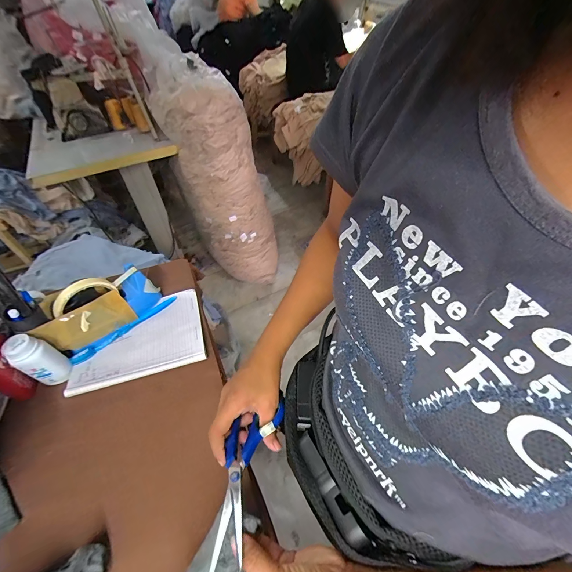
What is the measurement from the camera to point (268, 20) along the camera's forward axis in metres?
2.029

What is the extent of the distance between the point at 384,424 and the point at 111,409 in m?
0.389

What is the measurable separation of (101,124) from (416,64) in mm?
1462

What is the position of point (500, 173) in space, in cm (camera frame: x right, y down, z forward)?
(9.9, -5.2, 13.4)

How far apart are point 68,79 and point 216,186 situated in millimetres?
610

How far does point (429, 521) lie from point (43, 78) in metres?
1.549

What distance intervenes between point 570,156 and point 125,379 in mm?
523

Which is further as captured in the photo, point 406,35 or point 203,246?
point 203,246

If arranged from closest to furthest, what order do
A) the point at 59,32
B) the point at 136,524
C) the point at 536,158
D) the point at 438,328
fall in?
the point at 536,158, the point at 438,328, the point at 136,524, the point at 59,32

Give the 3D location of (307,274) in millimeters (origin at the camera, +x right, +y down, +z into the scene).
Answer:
(30, -16, 416)

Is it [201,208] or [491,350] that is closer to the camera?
[491,350]

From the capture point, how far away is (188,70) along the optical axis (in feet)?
3.569

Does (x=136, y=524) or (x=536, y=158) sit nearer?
(x=536, y=158)

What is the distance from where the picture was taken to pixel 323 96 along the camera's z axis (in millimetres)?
1670

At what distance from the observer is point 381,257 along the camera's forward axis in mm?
203

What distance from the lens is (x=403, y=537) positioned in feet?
0.779

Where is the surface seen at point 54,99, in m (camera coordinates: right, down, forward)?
(-0.849, -0.683, 1.064)

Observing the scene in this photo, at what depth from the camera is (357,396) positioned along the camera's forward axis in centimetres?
26.0

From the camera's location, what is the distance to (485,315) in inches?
5.85

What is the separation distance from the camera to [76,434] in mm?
407

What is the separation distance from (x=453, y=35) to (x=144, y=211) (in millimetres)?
1796

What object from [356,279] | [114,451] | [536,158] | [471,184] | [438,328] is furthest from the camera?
[114,451]

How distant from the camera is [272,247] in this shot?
1642 mm
